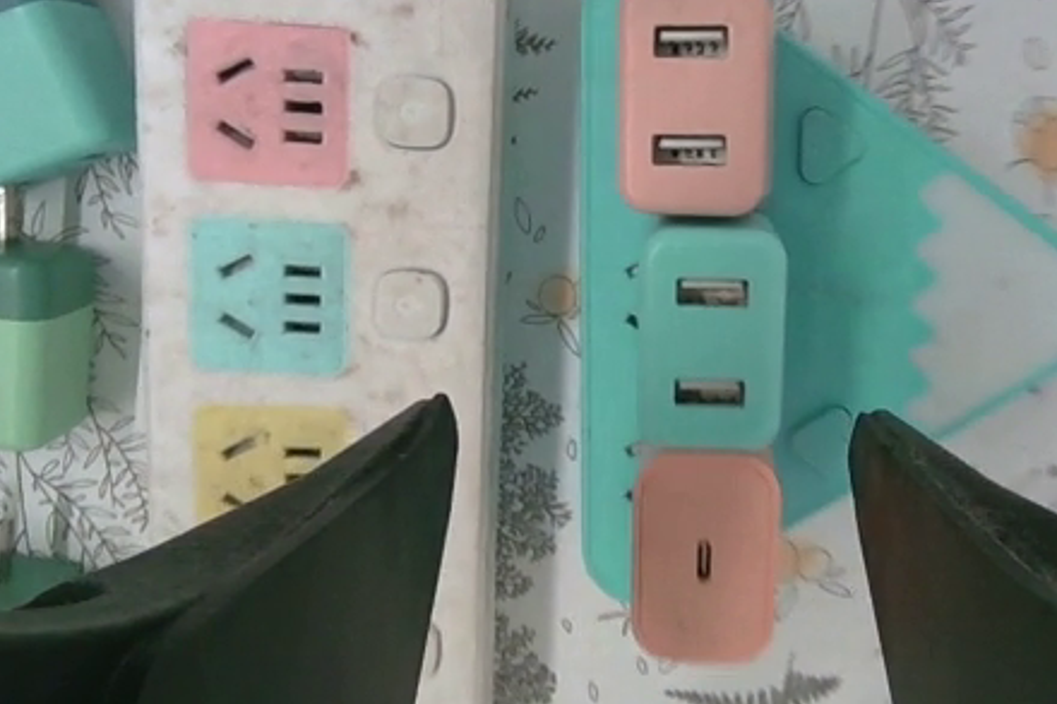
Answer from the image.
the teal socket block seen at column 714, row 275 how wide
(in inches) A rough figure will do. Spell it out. one inch
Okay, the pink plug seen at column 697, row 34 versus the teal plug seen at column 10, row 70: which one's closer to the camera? the pink plug
